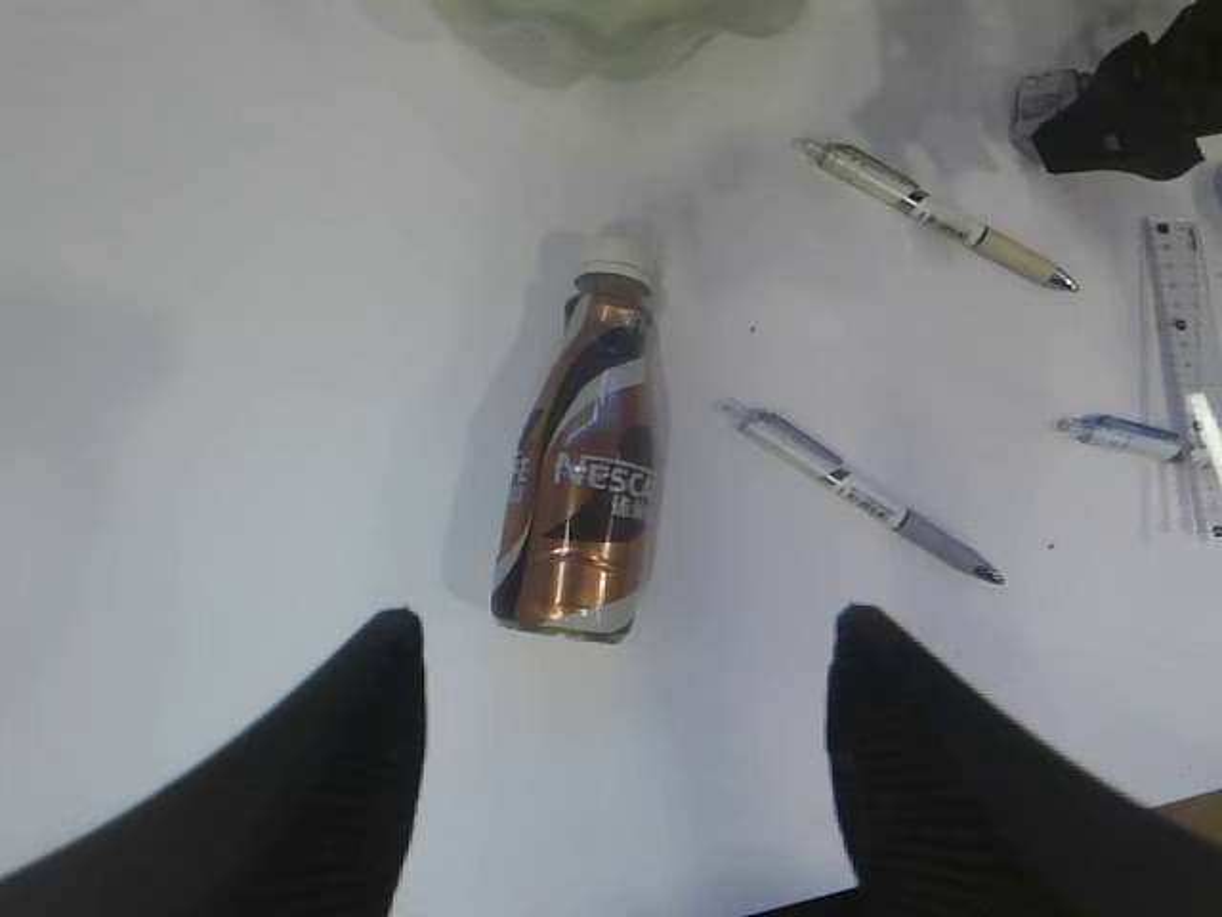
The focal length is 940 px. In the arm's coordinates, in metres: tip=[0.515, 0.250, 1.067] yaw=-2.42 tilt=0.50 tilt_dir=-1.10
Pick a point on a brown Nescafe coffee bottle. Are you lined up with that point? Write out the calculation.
Brown Nescafe coffee bottle: at (579, 516)
Spot straight below the gripper: (533, 583)
Error right in the image ≈ 0.017 m
Error up in the image ≈ 0.025 m
Image right, in the arm's axes = (cos(yaw), sin(yaw)) = (cos(-2.42), sin(-2.42)) = (-0.751, -0.661)
Image up, in the arm's axes = (-sin(yaw), cos(yaw)) = (0.661, -0.751)
Move = error right × image right + error up × image up = 0.017 × (-0.751, -0.661) + 0.025 × (0.661, -0.751) = (0.004, -0.030) m
Goal = tip + move = (0.515, 0.250) + (0.004, -0.030) = (0.519, 0.220) m
Length of the move = √(0.004² + (-0.030)²) = 0.030 m
Lined up (within 0.02 m)? 0.030 ≥ 0.02, so no
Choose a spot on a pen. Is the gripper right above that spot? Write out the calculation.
Pen: at (850, 163)
Spot straight below the gripper: (533, 583)
Error right in the image ≈ 0.146 m
Error up in the image ≈ 0.193 m
Image right, in the arm's axes = (cos(yaw), sin(yaw)) = (cos(-2.42), sin(-2.42)) = (-0.751, -0.661)
Image up, in the arm's axes = (-sin(yaw), cos(yaw)) = (0.661, -0.751)
Move = error right × image right + error up × image up = 0.146 × (-0.751, -0.661) + 0.193 × (0.661, -0.751) = (0.018, -0.241) m
Goal = tip + move = (0.515, 0.250) + (0.018, -0.241) = (0.533, 0.009) m
Length of the move = √(0.018² + (-0.241)²) = 0.242 m
Lined up (within 0.02 m)? 0.242 ≥ 0.02, so no
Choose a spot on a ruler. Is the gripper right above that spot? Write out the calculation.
Ruler: at (1186, 323)
Spot straight below the gripper: (533, 583)
Error right in the image ≈ 0.314 m
Error up in the image ≈ 0.125 m
Image right, in the arm's axes = (cos(yaw), sin(yaw)) = (cos(-2.42), sin(-2.42)) = (-0.751, -0.661)
Image up, in the arm's axes = (-sin(yaw), cos(yaw)) = (0.661, -0.751)
Move = error right × image right + error up × image up = 0.314 × (-0.751, -0.661) + 0.125 × (0.661, -0.751) = (-0.153, -0.301) m
Goal = tip + move = (0.515, 0.250) + (-0.153, -0.301) = (0.362, -0.051) m
Length of the move = √((-0.153)² + (-0.301)²) = 0.338 m
Lined up (within 0.02 m)? 0.338 ≥ 0.02, so no
